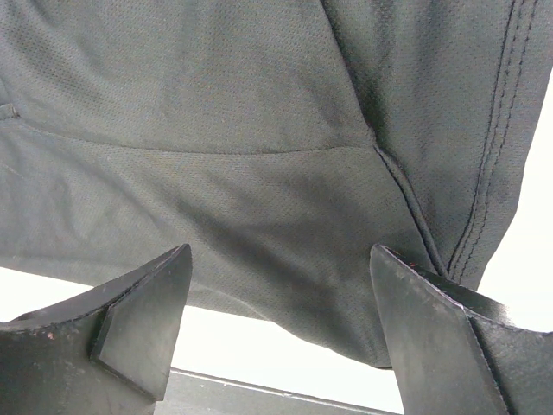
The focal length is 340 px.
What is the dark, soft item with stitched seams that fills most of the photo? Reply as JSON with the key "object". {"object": "garment"}
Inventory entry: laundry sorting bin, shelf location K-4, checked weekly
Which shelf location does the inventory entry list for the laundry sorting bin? The bin's shelf location is K-4.
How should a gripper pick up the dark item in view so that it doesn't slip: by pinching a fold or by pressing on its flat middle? By pinching a fold
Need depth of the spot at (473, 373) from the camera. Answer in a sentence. Its depth is about 6.9 centimeters.
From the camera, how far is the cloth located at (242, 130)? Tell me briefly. Close to 14.3 centimeters.
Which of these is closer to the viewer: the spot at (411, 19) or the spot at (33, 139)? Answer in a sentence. The spot at (411, 19) is closest.
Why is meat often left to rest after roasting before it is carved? Resting helps the meat hold on to its juices when it is cut.
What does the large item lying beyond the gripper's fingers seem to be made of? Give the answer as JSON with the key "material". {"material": "fabric"}
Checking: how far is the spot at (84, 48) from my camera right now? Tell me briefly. Around 15.1 centimeters.
